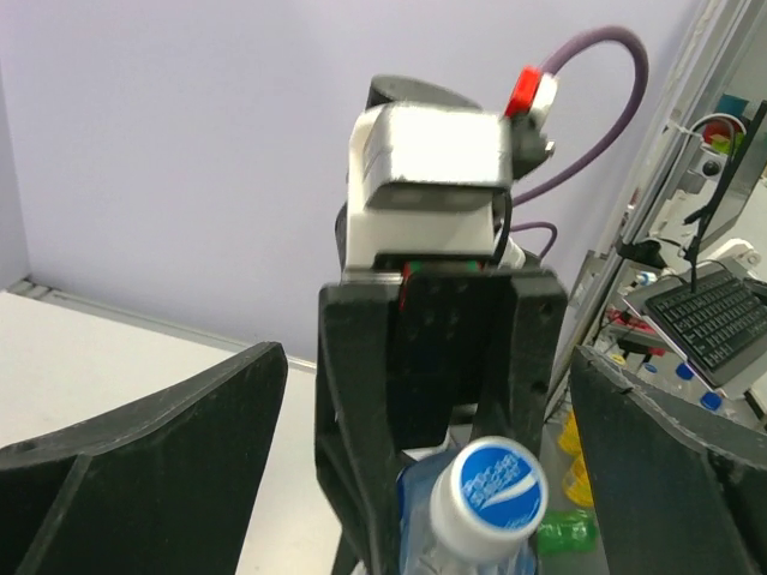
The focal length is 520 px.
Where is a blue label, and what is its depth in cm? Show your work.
Pixel: (501, 486)
Endpoints: (469, 456), (532, 518)
Size in pixels = sqrt((532 - 469)**2 + (518 - 456)**2) = 88 px
True size ~ 2.4 cm
Depth = focal length * true size / size in pixels = 520 * 2.4 / 88 = 14.2 cm
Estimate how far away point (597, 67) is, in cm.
80.0
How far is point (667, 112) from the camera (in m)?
0.782
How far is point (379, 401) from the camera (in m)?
0.183
